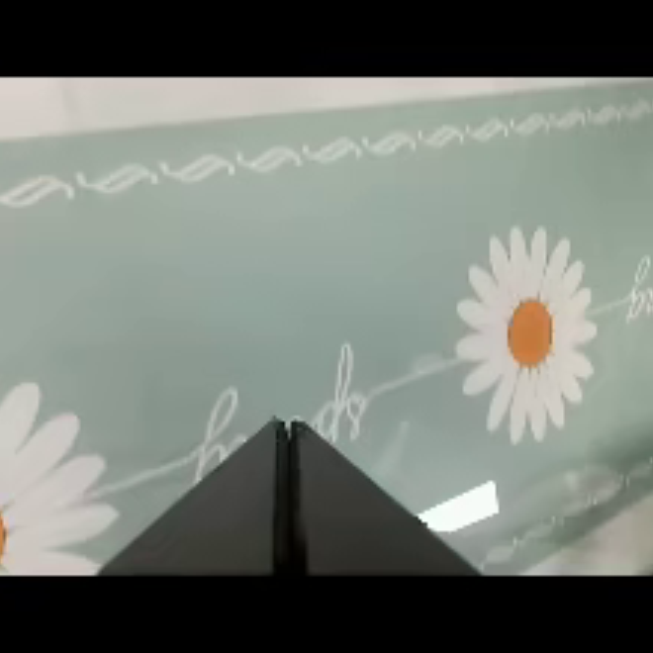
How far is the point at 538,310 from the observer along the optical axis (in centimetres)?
41.5

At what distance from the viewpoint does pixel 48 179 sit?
261mm

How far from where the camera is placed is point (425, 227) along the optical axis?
0.365 m

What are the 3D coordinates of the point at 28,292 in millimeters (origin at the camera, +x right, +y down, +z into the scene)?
(-109, -13, 257)

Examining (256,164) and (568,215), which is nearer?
(256,164)

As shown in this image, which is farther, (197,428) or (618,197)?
(618,197)

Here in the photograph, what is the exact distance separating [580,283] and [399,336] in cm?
14.4

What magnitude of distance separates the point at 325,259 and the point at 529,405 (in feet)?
0.532

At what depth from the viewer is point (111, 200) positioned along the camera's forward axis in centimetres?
27.4

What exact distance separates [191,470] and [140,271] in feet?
0.279

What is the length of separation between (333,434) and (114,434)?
0.105m

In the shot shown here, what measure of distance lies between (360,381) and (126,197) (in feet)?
0.456

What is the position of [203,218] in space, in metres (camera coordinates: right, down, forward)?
(-0.051, -0.045, 0.296)

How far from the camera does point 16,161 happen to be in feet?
0.834

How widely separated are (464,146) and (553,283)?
0.101 m

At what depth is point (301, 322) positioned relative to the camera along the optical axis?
1.063 feet

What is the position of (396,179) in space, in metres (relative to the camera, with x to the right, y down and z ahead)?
(0.034, -0.072, 0.353)

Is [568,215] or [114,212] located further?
[568,215]

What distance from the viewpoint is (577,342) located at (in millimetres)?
435

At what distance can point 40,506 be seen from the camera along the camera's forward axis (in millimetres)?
261

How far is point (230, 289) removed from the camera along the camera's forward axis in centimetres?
30.3
